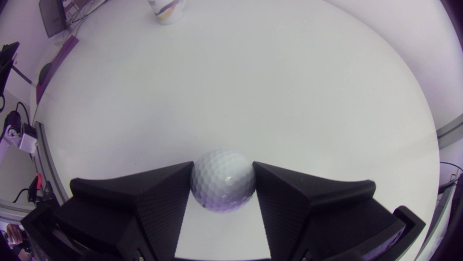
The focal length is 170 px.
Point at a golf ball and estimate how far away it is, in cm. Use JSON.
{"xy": [222, 181], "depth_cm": 10.4}
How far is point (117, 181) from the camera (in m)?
0.061
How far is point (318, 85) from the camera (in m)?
0.252
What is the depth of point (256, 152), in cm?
22.2
